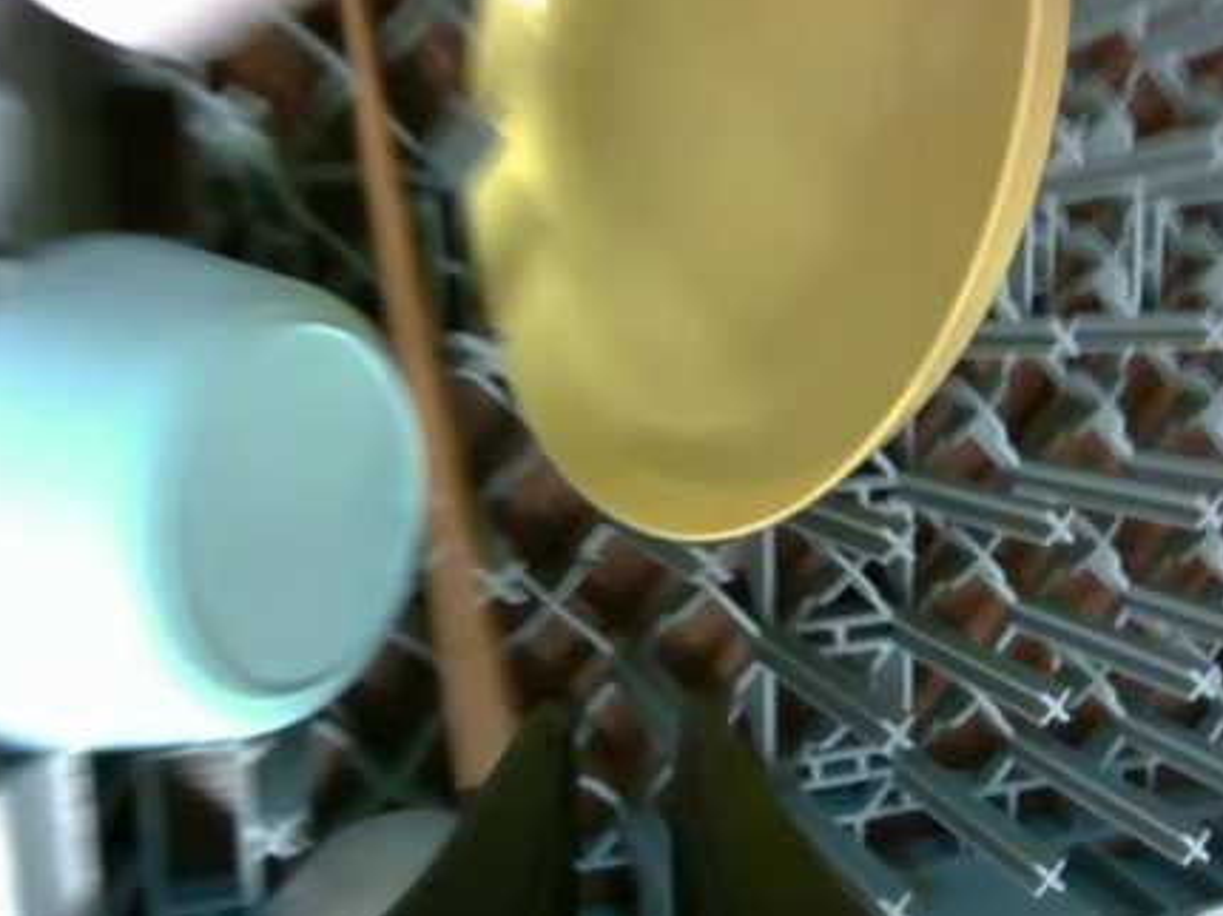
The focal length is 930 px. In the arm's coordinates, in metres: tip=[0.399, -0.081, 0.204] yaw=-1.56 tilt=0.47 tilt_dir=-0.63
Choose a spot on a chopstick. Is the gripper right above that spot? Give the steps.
Chopstick: pixel (465, 632)
Where the gripper would land: (449, 550)
Error right in the picture ≈ 0.004 m
Error up in the picture ≈ -0.019 m
Picture right, in the arm's axes = (cos(yaw), sin(yaw)) = (cos(-1.56), sin(-1.56)) = (0.011, -1.000)
Picture up, in the arm's axes = (-sin(yaw), cos(yaw)) = (1.000, 0.011)
Move = error right × picture right + error up × picture up = 0.004 × (0.011, -1.000) + (-0.019) × (1.000, 0.011) = (-0.019, -0.004) m
Goal = tip + move = (0.399, -0.081) + (-0.019, -0.004) = (0.380, -0.085) m
Distance to move = √((-0.019)² + (-0.004)²) = 0.019 m
Lined up (within 0.02 m)? 0.019 < 0.02, so yes
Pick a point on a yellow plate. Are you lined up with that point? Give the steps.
Yellow plate: pixel (769, 92)
Where the gripper would land: (449, 550)
Error right in the picture ≈ 0.062 m
Error up in the picture ≈ 0.101 m
Picture right, in the arm's axes = (cos(yaw), sin(yaw)) = (cos(-1.56), sin(-1.56)) = (0.011, -1.000)
Picture up, in the arm's axes = (-sin(yaw), cos(yaw)) = (1.000, 0.011)
Move = error right × picture right + error up × picture up = 0.062 × (0.011, -1.000) + 0.101 × (1.000, 0.011) = (0.102, -0.061) m
Goal = tip + move = (0.399, -0.081) + (0.102, -0.061) = (0.501, -0.142) m
Distance to move = √(0.102² + (-0.061)²) = 0.119 m
Lined up (within 0.02 m)? 0.119 ≥ 0.02, so no
